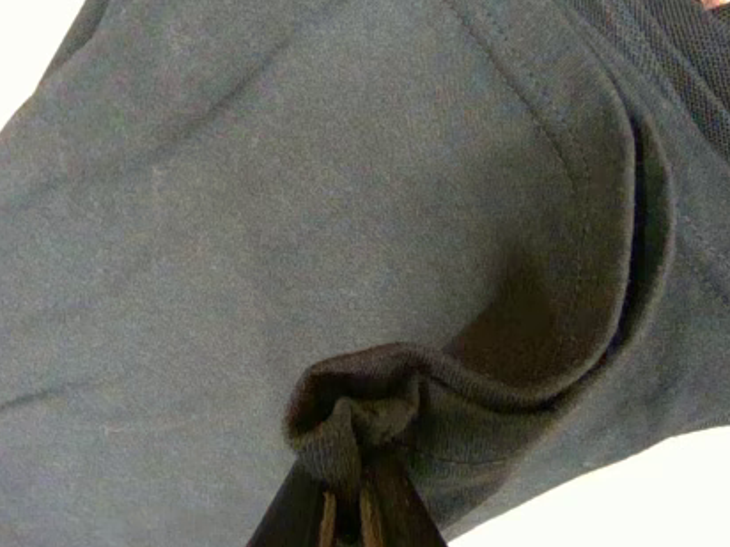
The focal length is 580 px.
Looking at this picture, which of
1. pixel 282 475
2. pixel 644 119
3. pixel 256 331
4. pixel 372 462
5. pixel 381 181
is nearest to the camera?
pixel 372 462

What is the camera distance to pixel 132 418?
21.6 centimetres

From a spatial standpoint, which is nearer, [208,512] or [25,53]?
[25,53]

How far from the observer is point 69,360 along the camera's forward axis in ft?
0.696

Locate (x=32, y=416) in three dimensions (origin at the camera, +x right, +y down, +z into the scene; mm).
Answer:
(-135, 58, 229)

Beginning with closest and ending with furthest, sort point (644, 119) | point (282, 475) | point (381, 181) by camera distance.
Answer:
point (644, 119)
point (381, 181)
point (282, 475)

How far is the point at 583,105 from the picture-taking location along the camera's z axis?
135 mm

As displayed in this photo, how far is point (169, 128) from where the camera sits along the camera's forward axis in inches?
6.57

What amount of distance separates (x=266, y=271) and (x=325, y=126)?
0.164ft

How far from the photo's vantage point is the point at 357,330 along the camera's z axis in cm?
17.7

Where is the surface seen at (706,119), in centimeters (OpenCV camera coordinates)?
(7.6, -3.5, 13.0)

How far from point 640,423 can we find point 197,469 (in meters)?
0.156

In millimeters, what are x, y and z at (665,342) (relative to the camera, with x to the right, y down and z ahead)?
(78, 18, 153)

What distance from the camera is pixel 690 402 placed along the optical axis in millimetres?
157

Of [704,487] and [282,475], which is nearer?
[704,487]

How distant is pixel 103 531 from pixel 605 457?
0.208 metres

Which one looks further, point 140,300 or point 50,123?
point 140,300

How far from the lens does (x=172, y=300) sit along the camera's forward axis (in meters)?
0.192

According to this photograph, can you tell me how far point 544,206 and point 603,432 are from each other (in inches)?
2.70

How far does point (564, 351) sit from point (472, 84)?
0.073 meters

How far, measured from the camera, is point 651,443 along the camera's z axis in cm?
16.7

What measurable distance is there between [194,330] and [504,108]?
121 mm

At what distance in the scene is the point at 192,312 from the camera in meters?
0.192
